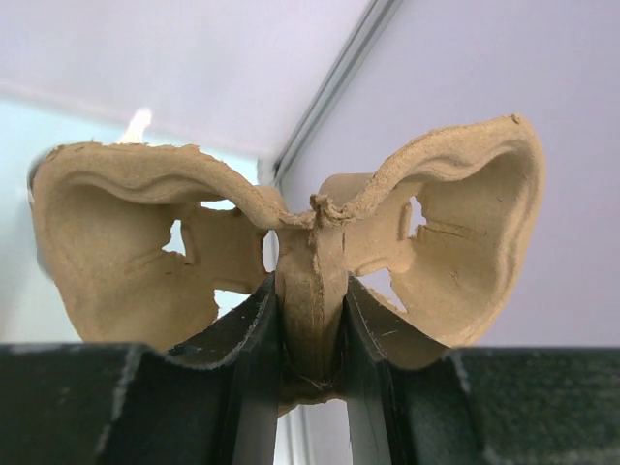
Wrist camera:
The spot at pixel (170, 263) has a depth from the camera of 6.7in.
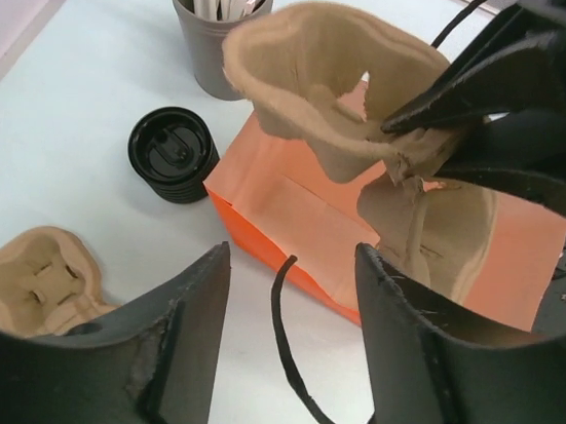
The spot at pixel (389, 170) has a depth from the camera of 6.4in.
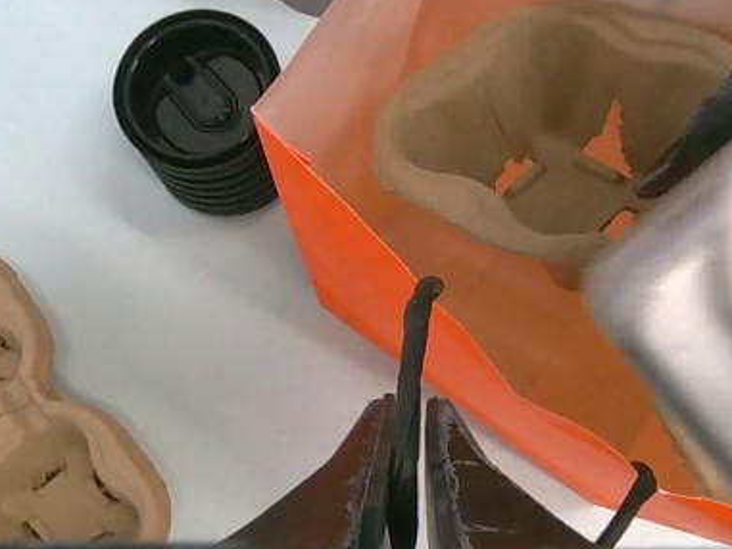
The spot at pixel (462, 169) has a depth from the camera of 10.4in.
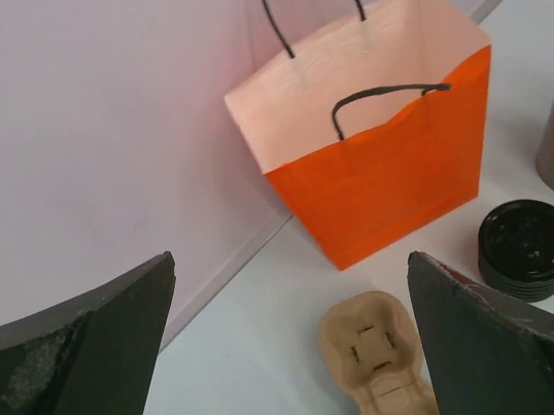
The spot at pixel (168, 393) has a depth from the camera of 22.3in.
